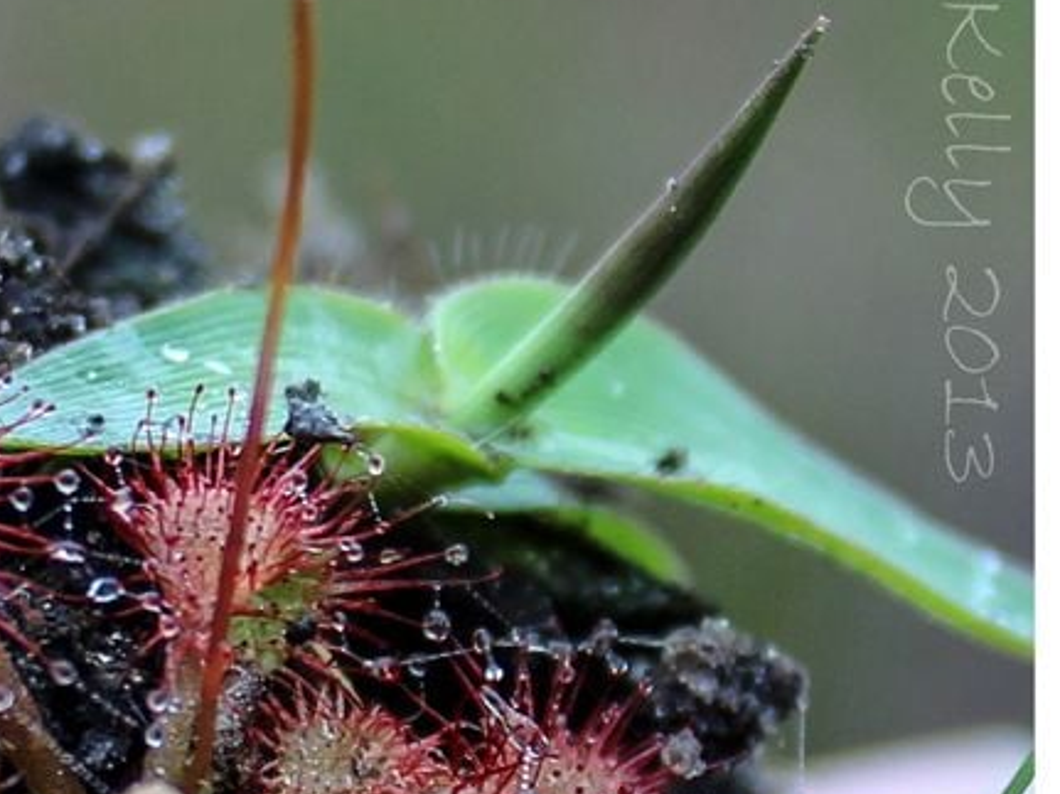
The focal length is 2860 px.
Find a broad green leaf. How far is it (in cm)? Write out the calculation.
Location: (552, 436)
Opposite edges: (43, 355), (1031, 583)
Apparent span = √((1031 - 43)² + (583 - 355)²) = 1014 px
Physical span ≈ 3.2 cm
Depth = focal length · physical span / apparent span = 2860 · 3.2 / 1014 = 9.0 cm
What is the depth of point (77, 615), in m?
0.079
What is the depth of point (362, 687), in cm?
8.1
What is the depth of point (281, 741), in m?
0.077
